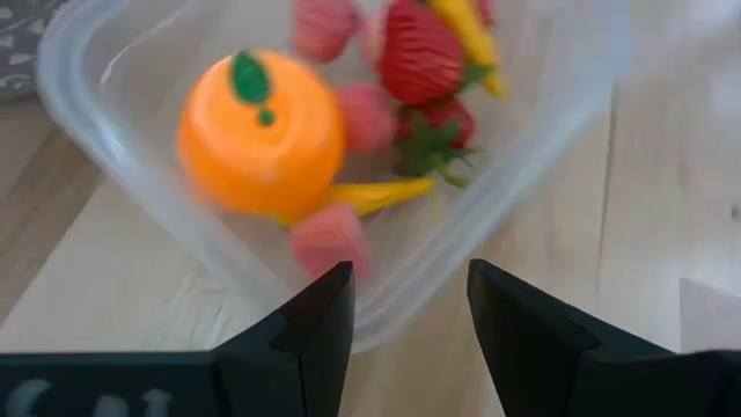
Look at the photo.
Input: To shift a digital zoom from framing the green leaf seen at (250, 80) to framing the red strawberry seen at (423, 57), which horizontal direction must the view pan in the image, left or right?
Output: right
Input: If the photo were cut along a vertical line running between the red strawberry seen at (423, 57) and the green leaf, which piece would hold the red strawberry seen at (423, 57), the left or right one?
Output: right
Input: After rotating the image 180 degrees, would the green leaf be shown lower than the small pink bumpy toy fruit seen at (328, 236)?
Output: yes
